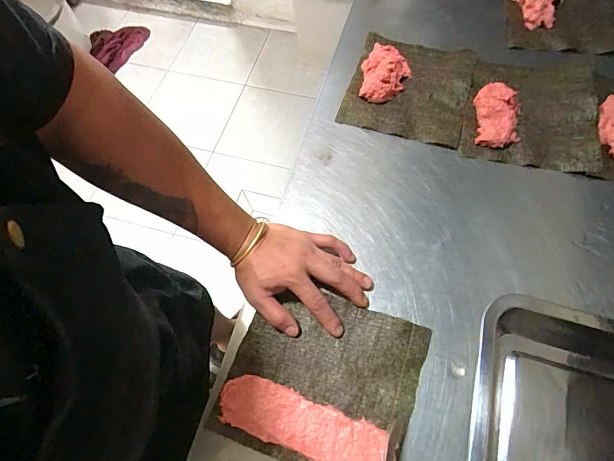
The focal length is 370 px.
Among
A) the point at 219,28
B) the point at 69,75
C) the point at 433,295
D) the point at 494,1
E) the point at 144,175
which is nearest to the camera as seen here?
the point at 69,75

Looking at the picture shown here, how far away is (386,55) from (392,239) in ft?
1.025

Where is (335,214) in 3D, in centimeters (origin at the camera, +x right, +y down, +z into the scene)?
(3.9, -2.2, 51.3)

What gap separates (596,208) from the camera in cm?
49.9

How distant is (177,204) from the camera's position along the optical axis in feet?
1.261

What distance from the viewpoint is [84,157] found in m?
0.324

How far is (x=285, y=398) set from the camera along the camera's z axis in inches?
15.92

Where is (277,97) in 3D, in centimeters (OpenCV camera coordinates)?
(-13.5, -60.3, 169.9)

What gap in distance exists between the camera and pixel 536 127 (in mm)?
553

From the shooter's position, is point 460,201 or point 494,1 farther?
point 494,1

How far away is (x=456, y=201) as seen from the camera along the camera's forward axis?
0.515 meters

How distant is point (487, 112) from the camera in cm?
55.3

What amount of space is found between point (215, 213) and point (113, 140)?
122 mm

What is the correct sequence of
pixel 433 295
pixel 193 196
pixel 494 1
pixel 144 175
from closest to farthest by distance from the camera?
pixel 144 175 → pixel 193 196 → pixel 433 295 → pixel 494 1

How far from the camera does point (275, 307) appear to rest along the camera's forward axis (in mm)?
432

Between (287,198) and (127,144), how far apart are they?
0.776 feet

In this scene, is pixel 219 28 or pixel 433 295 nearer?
pixel 433 295

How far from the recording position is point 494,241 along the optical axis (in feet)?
1.602

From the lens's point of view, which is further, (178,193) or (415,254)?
(415,254)

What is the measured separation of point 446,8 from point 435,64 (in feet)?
0.621

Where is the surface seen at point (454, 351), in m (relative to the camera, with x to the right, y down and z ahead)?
(0.167, 0.137, 0.425)

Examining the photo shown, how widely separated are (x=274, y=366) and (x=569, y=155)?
1.626ft

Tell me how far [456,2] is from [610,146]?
1.334 feet
